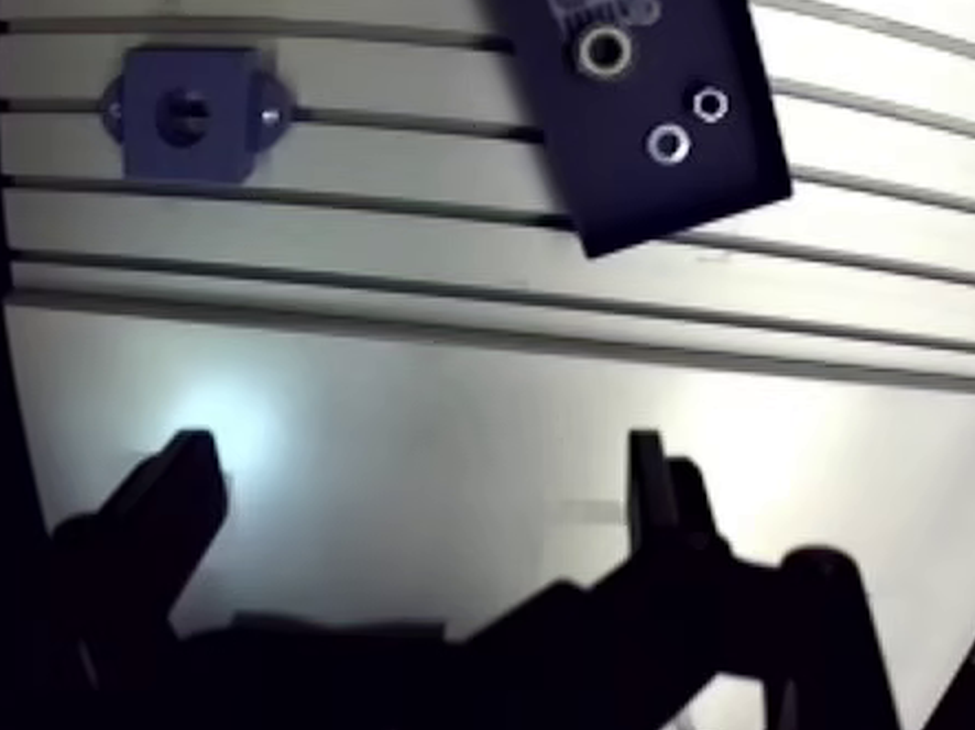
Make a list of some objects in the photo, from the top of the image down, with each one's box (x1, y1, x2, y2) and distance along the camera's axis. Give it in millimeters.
- metal bearing: [574, 24, 636, 81], 442 mm
- blue mounting block: [101, 48, 293, 185], 440 mm
- metal nut: [691, 86, 731, 125], 456 mm
- metal bearing: [645, 123, 691, 167], 469 mm

